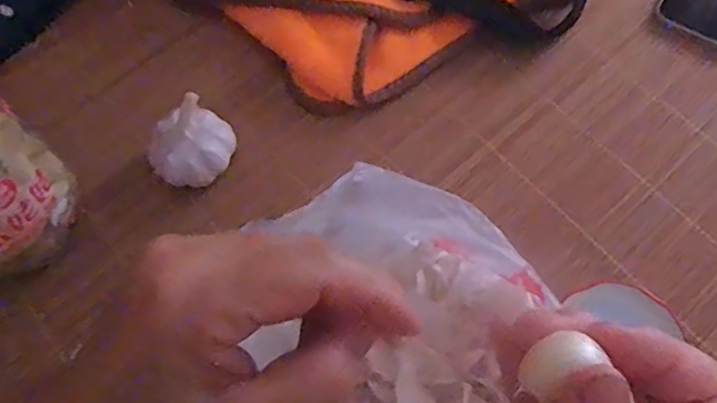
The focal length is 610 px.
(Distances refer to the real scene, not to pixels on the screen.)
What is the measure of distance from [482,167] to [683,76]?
171mm

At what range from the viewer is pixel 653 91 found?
43.9 centimetres

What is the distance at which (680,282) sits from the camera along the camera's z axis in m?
0.379

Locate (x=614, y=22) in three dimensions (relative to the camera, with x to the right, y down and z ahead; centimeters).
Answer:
(19.9, -13.9, 46.4)

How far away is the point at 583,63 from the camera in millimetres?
451

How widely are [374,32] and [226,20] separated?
120 mm

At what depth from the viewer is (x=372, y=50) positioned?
44.7 centimetres

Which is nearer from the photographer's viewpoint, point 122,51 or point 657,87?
point 657,87

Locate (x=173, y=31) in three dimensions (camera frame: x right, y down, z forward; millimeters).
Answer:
(-143, -133, 492)

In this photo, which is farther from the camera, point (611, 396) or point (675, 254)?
point (675, 254)

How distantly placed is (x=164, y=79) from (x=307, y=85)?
0.116 metres

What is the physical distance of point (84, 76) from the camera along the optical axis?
489 mm

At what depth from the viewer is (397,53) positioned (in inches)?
17.73

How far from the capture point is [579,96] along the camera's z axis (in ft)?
1.447

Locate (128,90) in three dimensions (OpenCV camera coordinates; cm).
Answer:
(-17.2, -8.3, 47.6)

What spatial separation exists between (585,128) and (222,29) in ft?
0.940

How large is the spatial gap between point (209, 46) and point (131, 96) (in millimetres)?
70

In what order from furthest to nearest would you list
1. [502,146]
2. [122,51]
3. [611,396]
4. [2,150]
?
[122,51], [502,146], [2,150], [611,396]

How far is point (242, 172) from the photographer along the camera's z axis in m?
0.442

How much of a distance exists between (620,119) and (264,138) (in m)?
0.258

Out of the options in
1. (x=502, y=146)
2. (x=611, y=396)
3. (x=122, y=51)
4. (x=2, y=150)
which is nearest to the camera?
(x=611, y=396)

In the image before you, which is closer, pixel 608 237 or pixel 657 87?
pixel 608 237

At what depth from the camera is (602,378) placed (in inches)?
6.02
